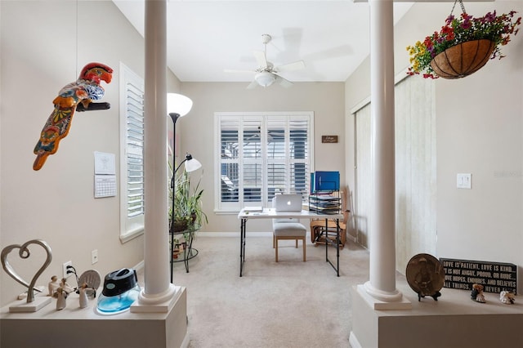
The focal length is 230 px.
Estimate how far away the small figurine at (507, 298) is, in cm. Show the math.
Edge pixels: (499, 297), (514, 297)
True size ≈ 9.5 cm
Apparent size = 514 - 499 = 15 px
Depth = focal length * true size / apparent size = 230 * 9.5 / 15 = 145.7 cm
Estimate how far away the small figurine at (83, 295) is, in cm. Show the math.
Edge pixels: (83, 283), (83, 308)
True size ≈ 15.3 cm
Apparent size = 308 - 283 = 25 px
Depth = focal length * true size / apparent size = 230 * 15.3 / 25 = 140.8 cm
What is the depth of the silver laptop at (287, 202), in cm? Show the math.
Edge pixels: (272, 202), (302, 202)
True size ≈ 38.5 cm
Apparent size = 302 - 272 = 30 px
Depth = focal length * true size / apparent size = 230 * 38.5 / 30 = 295.2 cm
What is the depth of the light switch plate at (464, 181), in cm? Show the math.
Edge pixels: (464, 173), (464, 188)
True size ≈ 12.5 cm
Apparent size = 188 - 173 = 15 px
Depth = focal length * true size / apparent size = 230 * 12.5 / 15 = 191.7 cm
